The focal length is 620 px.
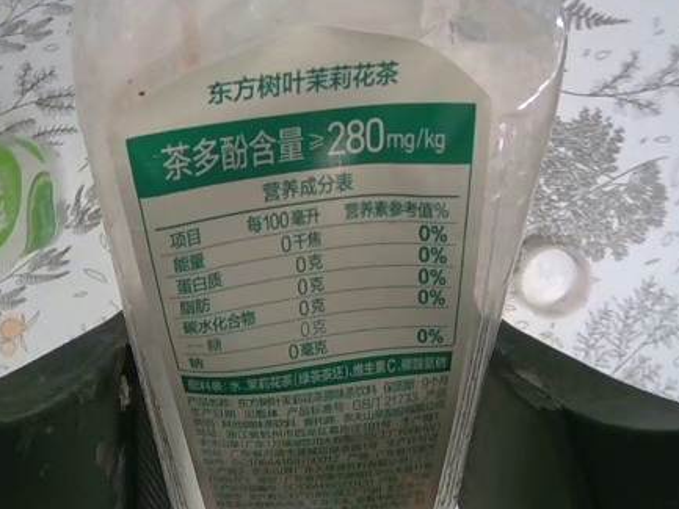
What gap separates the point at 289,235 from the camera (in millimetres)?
74

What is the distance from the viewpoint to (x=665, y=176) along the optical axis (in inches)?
13.89

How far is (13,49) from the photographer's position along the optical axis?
11.88 inches

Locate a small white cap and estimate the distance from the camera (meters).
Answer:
[552,277], 0.358 meters

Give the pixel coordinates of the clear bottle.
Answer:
(314, 148)

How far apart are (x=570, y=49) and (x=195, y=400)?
1.035 ft

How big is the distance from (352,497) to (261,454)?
0.02 meters

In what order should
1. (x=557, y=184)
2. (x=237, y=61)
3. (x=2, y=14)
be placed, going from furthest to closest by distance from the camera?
(x=557, y=184)
(x=2, y=14)
(x=237, y=61)

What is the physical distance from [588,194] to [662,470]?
12.60 inches

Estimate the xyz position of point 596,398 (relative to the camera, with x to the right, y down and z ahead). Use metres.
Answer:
(0.032, 0.018, 0.081)

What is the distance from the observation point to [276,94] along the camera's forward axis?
66 mm

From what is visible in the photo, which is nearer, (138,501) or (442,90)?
(442,90)

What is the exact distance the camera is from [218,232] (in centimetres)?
7.2

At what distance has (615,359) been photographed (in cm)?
37.2

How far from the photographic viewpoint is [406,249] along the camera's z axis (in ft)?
0.26

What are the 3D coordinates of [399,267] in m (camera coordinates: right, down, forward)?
(0.008, 0.002, 0.079)

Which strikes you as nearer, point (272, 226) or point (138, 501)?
point (272, 226)

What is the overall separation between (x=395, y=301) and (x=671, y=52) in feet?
1.09

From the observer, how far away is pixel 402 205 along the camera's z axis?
0.07 meters
